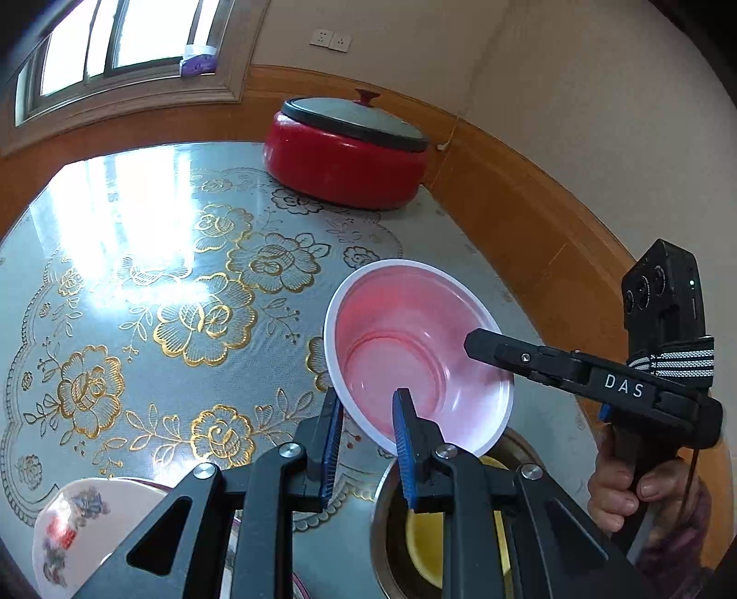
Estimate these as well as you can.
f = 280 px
* **table (x, y):** 137,258
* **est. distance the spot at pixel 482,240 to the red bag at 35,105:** Not in this picture.
* **the yellow bowl at 424,539 depth from viewpoint:** 5.7 inches.
* **can see the metal bowl:** Yep.
